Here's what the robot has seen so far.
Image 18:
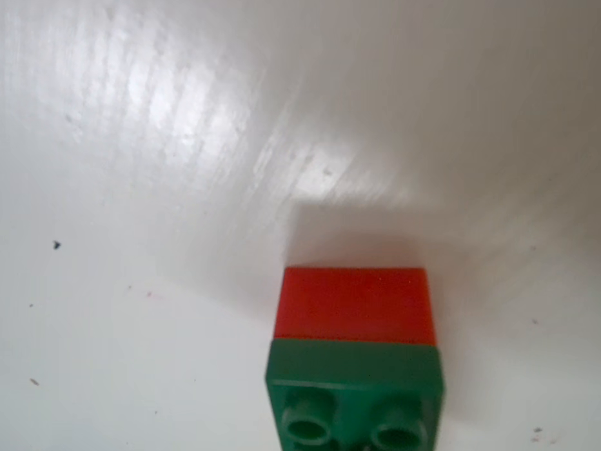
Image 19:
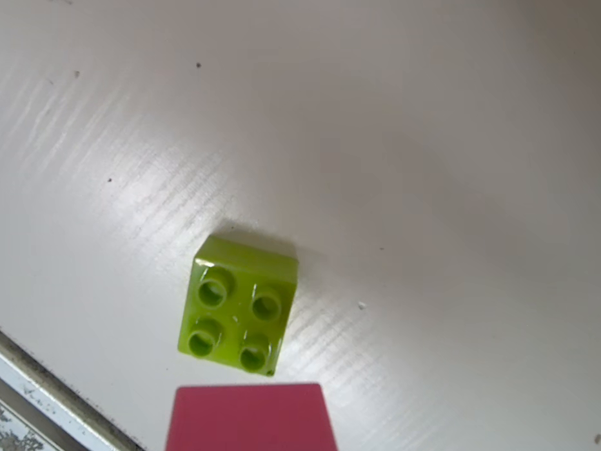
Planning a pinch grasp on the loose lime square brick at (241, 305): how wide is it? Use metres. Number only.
0.032

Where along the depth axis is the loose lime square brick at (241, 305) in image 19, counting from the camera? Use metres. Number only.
0.132

